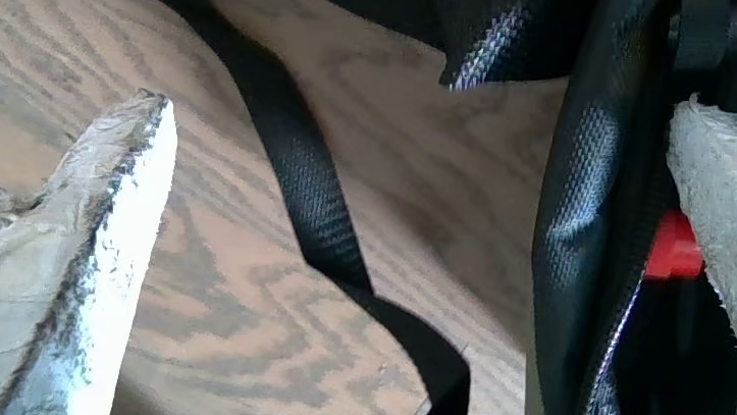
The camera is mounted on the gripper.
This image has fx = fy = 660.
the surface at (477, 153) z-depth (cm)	27.5
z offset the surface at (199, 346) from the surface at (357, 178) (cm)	8.0
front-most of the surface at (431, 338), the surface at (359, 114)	surface at (359, 114)
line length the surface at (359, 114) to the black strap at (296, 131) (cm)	2.9
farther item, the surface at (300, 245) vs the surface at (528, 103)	surface at (300, 245)
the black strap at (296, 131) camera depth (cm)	28.5
